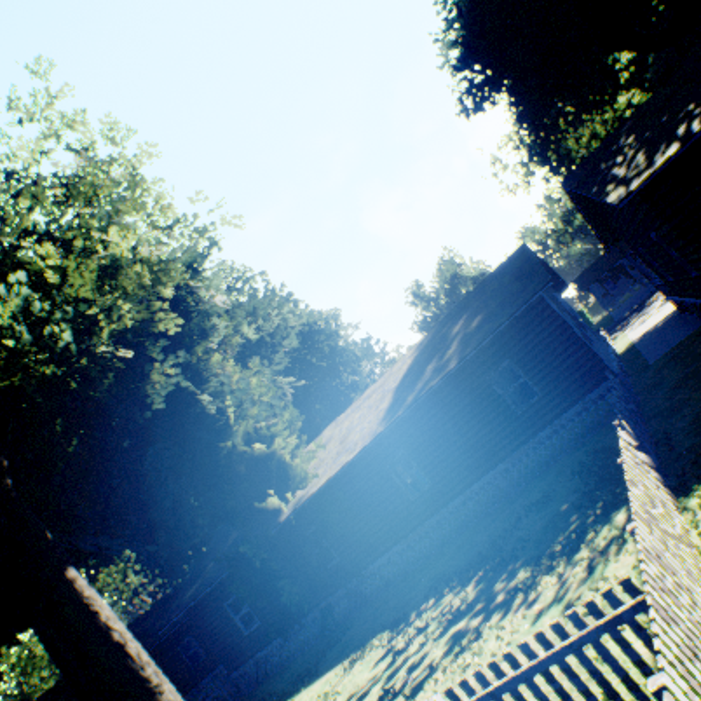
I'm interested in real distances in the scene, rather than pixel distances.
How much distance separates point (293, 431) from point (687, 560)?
1925cm

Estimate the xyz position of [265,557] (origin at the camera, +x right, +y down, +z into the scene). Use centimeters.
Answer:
(-307, 763, 2047)

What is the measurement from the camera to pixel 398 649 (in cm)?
1285

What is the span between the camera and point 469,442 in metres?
18.8

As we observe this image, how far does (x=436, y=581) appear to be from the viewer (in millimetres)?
15796

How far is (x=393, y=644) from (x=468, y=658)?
4800mm

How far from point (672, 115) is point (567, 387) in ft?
26.5

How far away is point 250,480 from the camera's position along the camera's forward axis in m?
22.3

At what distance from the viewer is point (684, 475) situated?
9294 mm

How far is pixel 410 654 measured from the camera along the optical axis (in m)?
12.0

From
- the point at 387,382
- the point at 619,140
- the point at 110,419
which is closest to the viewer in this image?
the point at 619,140

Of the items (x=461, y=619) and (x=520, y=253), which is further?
(x=520, y=253)

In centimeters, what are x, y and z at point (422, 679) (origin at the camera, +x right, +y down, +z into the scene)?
(137, 617, 1025)

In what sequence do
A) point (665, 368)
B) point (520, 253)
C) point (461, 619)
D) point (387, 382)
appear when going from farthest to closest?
point (387, 382), point (520, 253), point (665, 368), point (461, 619)

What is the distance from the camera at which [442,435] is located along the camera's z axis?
19231mm

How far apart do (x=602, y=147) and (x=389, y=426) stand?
1098 centimetres

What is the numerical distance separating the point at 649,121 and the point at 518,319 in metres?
6.53

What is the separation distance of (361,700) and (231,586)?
12.8 m

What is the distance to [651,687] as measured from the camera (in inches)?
129

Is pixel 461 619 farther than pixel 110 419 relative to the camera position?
No

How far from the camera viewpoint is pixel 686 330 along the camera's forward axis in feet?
68.9

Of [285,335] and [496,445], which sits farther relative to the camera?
[285,335]

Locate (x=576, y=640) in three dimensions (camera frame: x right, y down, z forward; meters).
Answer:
(2.06, 2.65, 4.92)
